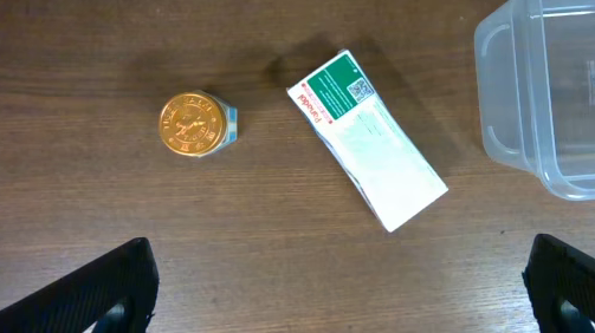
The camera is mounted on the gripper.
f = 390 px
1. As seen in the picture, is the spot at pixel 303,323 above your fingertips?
No
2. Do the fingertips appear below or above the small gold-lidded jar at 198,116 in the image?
Below
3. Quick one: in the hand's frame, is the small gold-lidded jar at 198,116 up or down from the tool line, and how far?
Down: 0.027 m
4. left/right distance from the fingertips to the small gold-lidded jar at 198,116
Left: 0.089 m
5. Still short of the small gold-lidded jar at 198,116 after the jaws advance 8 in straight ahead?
No
